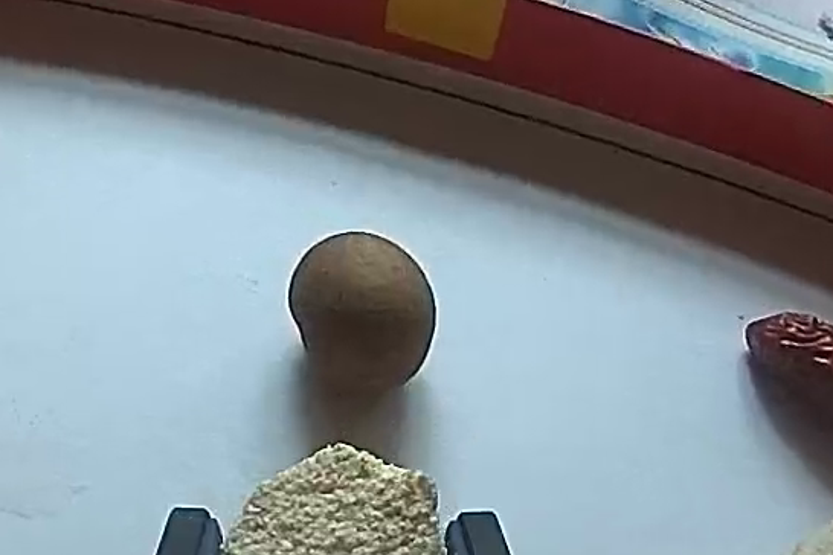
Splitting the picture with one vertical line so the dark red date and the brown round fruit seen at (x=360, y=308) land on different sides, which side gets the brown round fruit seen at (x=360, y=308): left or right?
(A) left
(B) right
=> (A)
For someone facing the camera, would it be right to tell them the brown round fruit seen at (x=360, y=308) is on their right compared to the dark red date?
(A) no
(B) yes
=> (B)
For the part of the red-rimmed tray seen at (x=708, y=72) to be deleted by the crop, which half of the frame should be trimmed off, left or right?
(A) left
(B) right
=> (B)
